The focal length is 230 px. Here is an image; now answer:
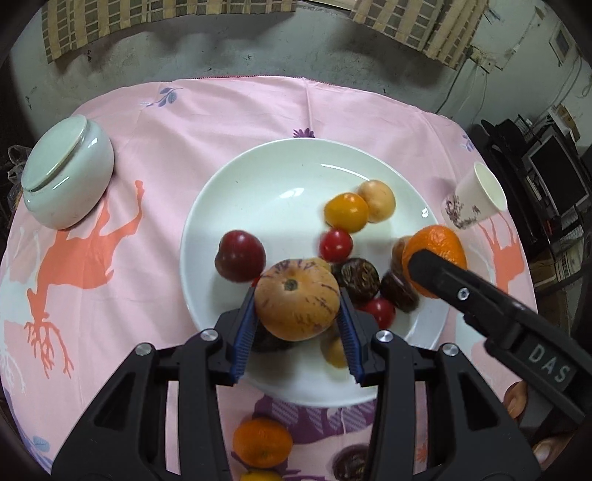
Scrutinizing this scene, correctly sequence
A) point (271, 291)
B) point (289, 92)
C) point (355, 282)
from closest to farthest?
point (271, 291)
point (355, 282)
point (289, 92)

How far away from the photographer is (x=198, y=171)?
0.217 metres

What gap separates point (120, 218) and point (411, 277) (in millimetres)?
259

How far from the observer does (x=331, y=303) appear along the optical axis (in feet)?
0.322

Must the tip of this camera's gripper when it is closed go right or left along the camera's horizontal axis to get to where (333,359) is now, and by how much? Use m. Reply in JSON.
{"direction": "right", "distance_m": 0.029}

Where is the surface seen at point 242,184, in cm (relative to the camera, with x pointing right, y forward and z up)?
(-5.1, 20.8, 4.8)

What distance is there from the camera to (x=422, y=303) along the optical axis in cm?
19.6

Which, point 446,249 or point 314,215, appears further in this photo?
point 314,215

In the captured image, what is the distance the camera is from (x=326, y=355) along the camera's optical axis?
6.22 inches

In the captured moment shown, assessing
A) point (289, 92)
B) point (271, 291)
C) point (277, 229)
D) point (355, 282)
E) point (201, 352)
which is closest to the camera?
point (201, 352)

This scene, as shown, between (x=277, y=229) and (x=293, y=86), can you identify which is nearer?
(x=277, y=229)

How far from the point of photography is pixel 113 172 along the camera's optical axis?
0.667 ft

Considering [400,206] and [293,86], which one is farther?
[293,86]

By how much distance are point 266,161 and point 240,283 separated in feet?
0.399

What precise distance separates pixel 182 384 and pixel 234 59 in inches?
34.45

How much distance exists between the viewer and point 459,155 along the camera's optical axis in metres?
0.337

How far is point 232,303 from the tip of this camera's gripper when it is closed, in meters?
0.069

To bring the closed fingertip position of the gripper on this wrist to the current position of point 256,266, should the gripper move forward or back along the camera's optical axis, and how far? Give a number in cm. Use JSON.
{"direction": "forward", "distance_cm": 3.4}

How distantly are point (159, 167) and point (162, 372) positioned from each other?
22.1cm

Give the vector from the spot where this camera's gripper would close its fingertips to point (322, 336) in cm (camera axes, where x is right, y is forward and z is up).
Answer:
(2.1, 3.5, -4.4)

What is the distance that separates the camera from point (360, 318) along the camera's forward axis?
0.091m

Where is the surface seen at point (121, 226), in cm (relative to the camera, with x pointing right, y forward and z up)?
(-17.7, 18.0, 0.9)

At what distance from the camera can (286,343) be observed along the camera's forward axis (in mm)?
149

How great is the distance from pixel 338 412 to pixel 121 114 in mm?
458

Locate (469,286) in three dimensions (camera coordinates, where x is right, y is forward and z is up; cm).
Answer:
(7.5, 7.6, -2.2)

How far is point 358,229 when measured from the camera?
197mm

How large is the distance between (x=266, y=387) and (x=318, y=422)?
2.79 inches
